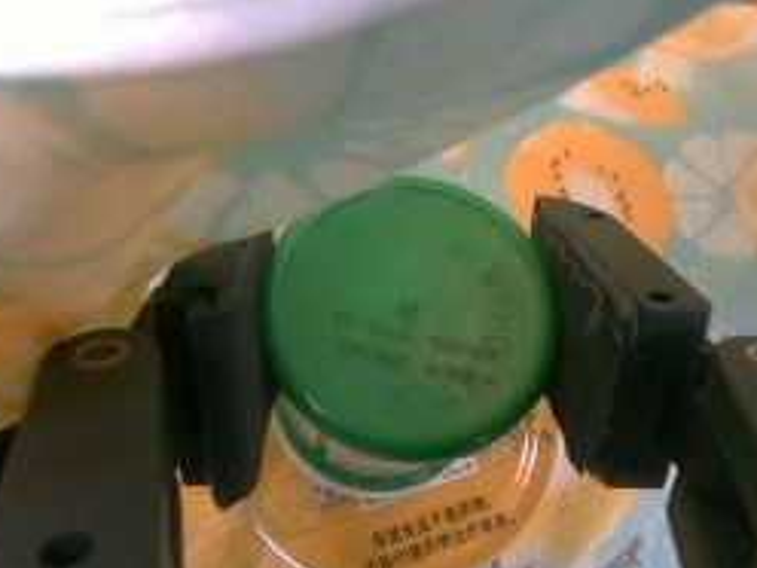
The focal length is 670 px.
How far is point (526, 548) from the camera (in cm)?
15.0
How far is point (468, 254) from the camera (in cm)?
9.4
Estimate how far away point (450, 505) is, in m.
0.13
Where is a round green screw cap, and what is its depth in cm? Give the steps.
Location: (407, 309)
Endpoints: (267, 319), (554, 319)
Size in pixels = 554 - 267 = 287 px
True size: about 4.0 cm
Distance = focal length * true size / size in pixels = 670 * 4.0 / 287 = 9.3 cm
